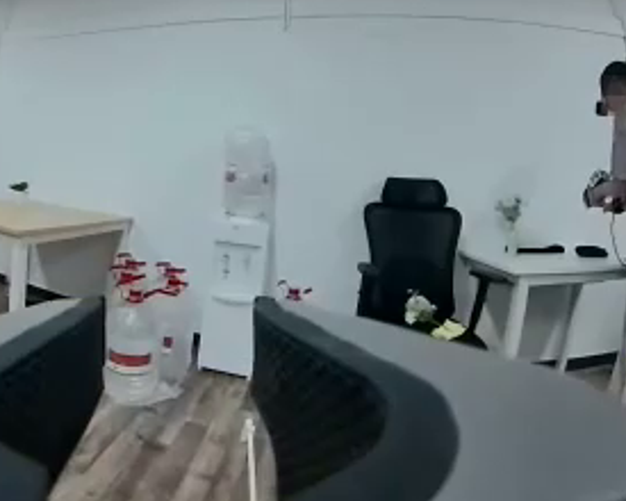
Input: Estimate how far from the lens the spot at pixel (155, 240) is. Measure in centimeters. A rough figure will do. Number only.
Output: 202
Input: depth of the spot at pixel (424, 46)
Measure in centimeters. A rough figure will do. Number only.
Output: 190
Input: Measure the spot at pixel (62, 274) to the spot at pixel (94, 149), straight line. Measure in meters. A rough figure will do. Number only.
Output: 0.94
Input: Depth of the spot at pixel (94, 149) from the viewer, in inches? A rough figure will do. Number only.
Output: 75
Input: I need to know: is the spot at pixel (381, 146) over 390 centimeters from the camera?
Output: No.
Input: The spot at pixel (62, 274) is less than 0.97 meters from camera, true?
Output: No.
